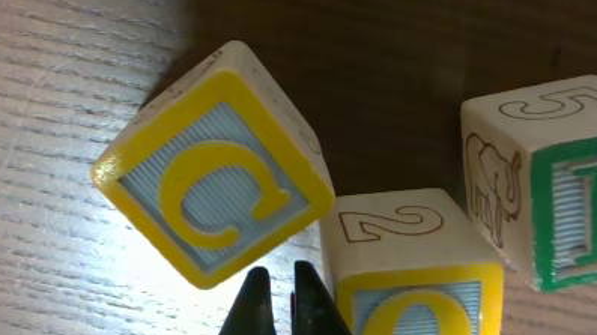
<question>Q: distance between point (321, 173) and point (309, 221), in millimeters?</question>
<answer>approximately 8 millimeters</answer>
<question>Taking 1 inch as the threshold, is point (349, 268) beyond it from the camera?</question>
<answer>yes</answer>
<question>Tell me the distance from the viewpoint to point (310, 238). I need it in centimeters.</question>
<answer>approximately 11.7 centimeters</answer>
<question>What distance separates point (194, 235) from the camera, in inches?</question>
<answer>approximately 3.2 inches</answer>
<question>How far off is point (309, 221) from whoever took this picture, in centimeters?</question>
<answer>approximately 8.2 centimeters</answer>
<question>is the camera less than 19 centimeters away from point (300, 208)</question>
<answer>yes</answer>
